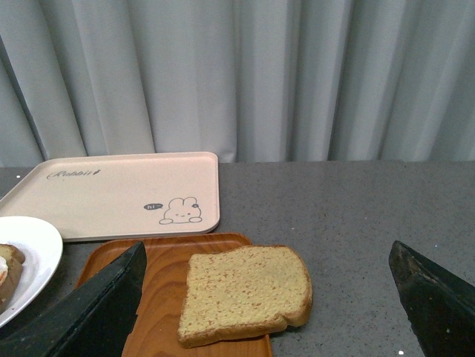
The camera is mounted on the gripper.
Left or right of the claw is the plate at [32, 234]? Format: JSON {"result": "left"}
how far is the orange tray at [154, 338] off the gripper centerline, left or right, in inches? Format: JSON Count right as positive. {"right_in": -3.8}
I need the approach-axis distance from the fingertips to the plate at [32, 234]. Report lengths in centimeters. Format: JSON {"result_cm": 24.7}
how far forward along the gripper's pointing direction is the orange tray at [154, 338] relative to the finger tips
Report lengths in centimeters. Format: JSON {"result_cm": 10.9}
